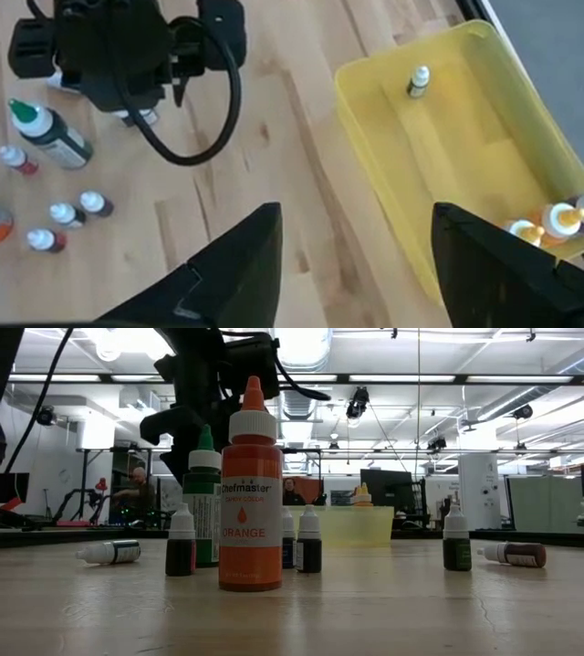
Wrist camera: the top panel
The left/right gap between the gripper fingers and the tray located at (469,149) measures 5.9 inches right.
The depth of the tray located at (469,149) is 20.1 inches.
